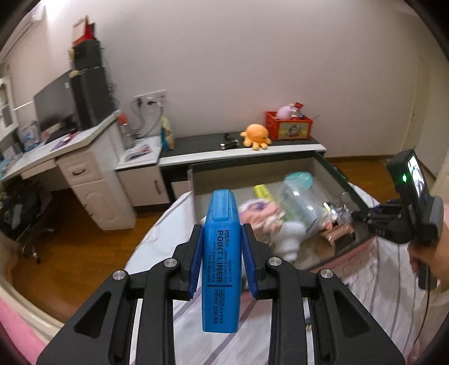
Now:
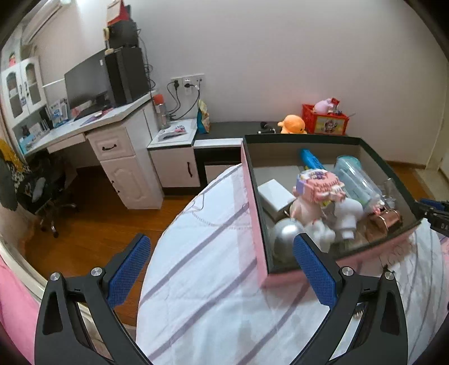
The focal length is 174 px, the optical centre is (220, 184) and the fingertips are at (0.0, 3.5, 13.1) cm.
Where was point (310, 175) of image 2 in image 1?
[250, 206]
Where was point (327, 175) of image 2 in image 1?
[268, 204]
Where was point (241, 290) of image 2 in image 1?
[193, 310]
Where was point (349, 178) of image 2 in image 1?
[294, 199]
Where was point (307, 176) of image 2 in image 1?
[245, 207]
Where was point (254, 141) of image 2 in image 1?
[201, 169]
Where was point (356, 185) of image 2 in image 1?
[301, 205]
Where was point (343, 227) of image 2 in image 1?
[284, 250]
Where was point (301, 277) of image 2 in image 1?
[248, 297]
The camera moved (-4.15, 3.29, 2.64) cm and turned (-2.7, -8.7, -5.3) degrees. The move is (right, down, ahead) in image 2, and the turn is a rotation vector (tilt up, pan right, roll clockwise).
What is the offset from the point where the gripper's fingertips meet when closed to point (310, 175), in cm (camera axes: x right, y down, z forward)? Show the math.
Match in image 1: (250, 206)
Lens distortion: too large to triangulate
Estimated depth ≈ 17.8 cm
Right of the camera ≈ 10.3 cm
Down from the camera ≈ -1.1 cm
Offset = (right, down, depth) - fingertips = (10.3, -1.1, 17.8) - (0.0, 3.5, 13.1) = (10.3, -4.6, 4.7) cm
Would the fingertips close on that exact spot? no
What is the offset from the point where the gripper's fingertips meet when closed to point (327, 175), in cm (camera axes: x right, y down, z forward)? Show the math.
Match in image 1: (268, 204)
Lens distortion: too large to triangulate
Estimated depth ≈ 17.3 cm
Right of the camera ≈ 12.5 cm
Down from the camera ≈ -1.1 cm
Offset = (right, down, depth) - fingertips = (12.5, -1.1, 17.3) - (0.0, 3.5, 13.1) = (12.5, -4.6, 4.2) cm
Would the fingertips close on that exact spot? no
